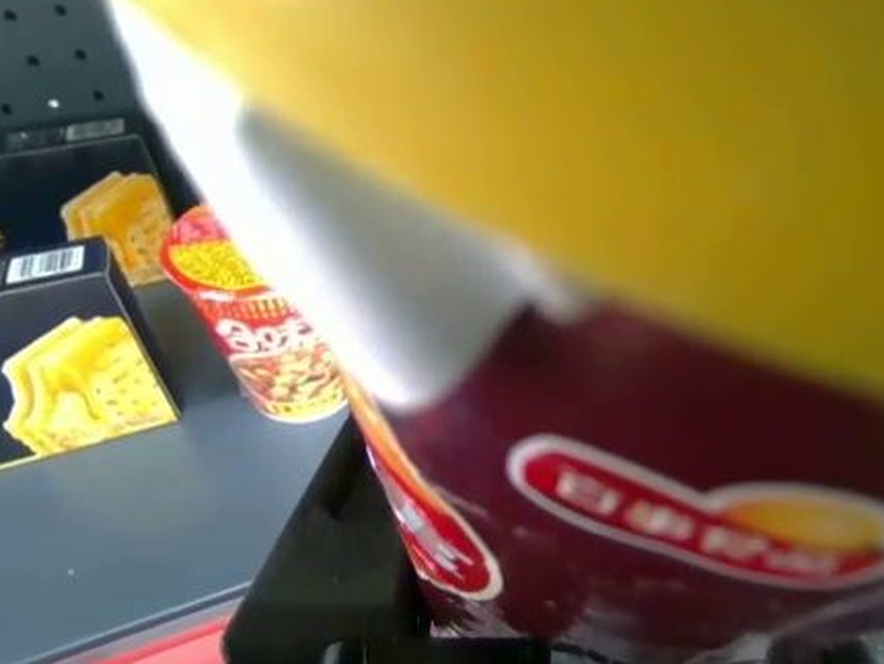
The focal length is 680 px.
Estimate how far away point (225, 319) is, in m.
0.292
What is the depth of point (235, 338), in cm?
30.1
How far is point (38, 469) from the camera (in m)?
0.323
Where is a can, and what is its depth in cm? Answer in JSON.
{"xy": [274, 348], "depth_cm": 31.0}
